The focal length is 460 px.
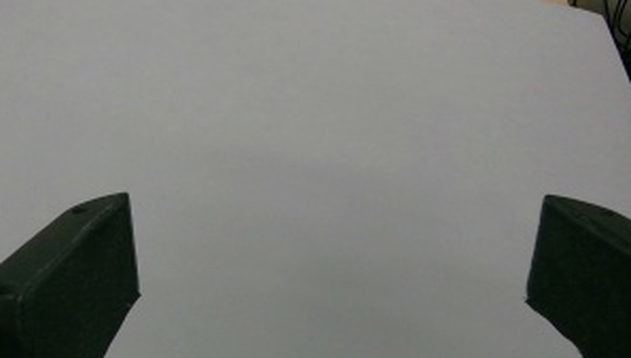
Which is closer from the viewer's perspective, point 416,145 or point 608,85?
point 416,145

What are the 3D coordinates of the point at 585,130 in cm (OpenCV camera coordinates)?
(14.4, -2.6, 25.3)

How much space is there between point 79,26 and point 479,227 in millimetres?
235

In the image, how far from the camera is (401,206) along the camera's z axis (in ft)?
0.657

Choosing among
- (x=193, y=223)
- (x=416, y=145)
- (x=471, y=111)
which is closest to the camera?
(x=193, y=223)

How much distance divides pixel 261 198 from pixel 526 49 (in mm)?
206

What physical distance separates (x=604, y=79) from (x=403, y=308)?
0.700 ft

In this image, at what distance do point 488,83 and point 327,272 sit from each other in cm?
15.9

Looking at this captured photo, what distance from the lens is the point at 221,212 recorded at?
18.5cm

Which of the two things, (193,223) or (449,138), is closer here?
(193,223)

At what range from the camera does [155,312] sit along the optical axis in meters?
0.155

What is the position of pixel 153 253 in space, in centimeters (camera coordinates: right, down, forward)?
(-6.1, 2.8, 16.9)

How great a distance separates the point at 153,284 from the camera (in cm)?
16.1

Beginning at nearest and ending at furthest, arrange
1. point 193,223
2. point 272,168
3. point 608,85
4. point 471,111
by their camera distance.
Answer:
point 193,223, point 272,168, point 471,111, point 608,85

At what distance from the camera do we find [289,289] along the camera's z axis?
0.550 ft

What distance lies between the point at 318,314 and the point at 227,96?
12.2 cm

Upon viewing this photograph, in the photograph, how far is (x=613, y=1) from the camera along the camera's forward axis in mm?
1196

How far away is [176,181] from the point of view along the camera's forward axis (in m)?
0.192

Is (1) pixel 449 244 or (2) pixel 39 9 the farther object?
(2) pixel 39 9

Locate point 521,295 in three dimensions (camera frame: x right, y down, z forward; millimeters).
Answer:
(79, 45, 180)

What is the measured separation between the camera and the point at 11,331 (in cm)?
6.0

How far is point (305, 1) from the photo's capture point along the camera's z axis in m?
0.299
